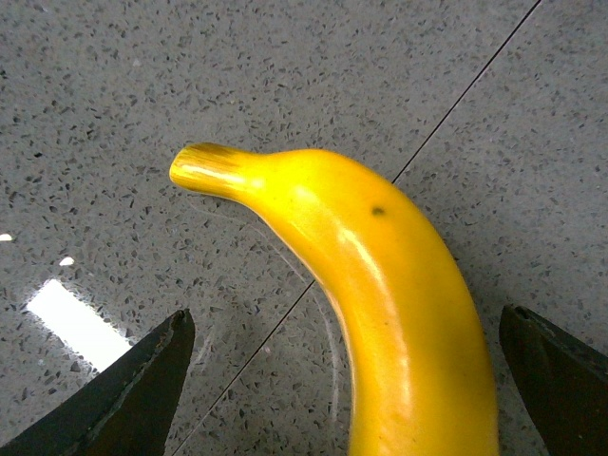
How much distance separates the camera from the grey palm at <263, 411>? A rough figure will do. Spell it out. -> Grey palm not visible.
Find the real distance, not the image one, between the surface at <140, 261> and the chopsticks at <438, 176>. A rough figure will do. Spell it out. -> Not visible.
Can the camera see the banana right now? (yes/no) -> Yes.
